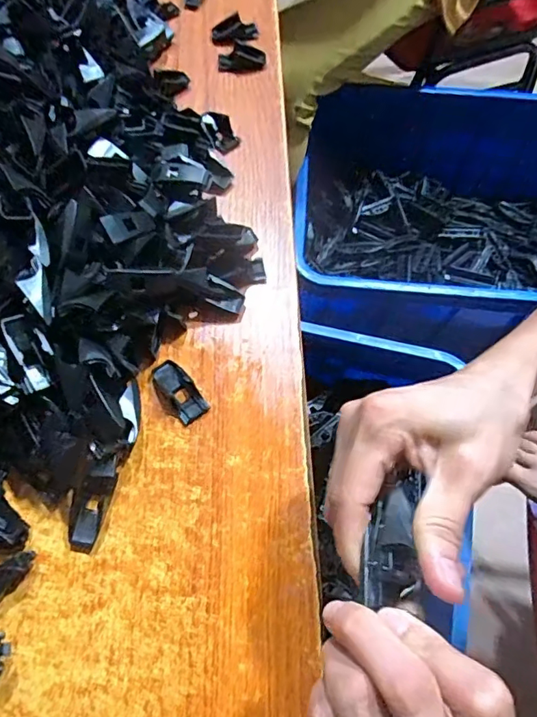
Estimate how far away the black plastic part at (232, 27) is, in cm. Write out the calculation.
Endpoints: (211, 37), (258, 29)
True size ≈ 4.3 cm
Apparent size = sqrt((258 - 211)^2 + (37 - 29)^2) = 48 px
Focal length ≈ 510 px
Depth = focal length * true size / apparent size = 510 * 4.3 / 48 = 45.7 cm
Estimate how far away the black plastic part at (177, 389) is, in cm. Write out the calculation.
Endpoints: (159, 364), (197, 420)
True size ≈ 4.2 cm
Apparent size = sqrt((197 - 159)^2 + (420 - 364)^2) = 68 px
Depth = focal length * true size / apparent size = 510 * 4.2 / 68 = 31.5 cm
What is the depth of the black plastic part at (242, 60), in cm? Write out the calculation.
Endpoints: (217, 58), (266, 58)
True size ≈ 4.2 cm
Apparent size = 266 - 217 = 49 px
Depth = focal length * true size / apparent size = 510 * 4.2 / 49 = 43.7 cm
